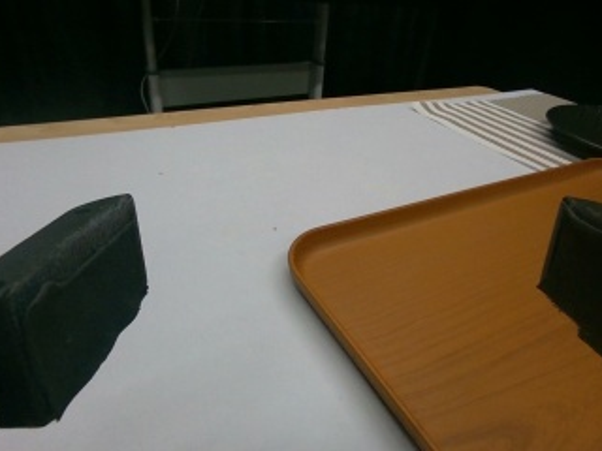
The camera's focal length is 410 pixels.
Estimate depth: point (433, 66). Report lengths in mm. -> The depth at point (433, 66) is 1371 mm.
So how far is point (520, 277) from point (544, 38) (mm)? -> In the real scene, point (520, 277) and point (544, 38) are separated by 1039 mm, point to point.
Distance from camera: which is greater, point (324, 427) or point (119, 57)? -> Between point (324, 427) and point (119, 57), the one lying at greater depth is point (119, 57).
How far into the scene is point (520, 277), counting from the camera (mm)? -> The distance between the lens and point (520, 277) is 252 mm.
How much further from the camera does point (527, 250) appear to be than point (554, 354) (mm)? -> Compared with point (554, 354), point (527, 250) is farther from the lens by 76 mm.
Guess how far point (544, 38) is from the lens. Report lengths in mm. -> Point (544, 38) appears at a camera distance of 1016 mm.
